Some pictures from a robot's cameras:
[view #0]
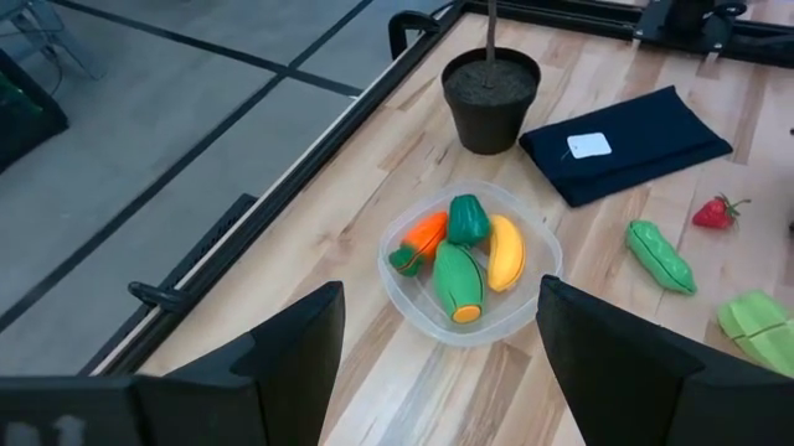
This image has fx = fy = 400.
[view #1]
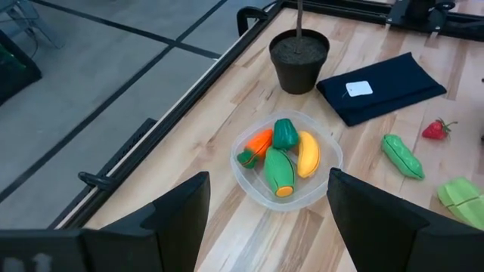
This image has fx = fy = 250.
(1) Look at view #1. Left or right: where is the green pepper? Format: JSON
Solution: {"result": "right"}
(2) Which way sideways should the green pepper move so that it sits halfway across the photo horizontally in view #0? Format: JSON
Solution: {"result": "left"}
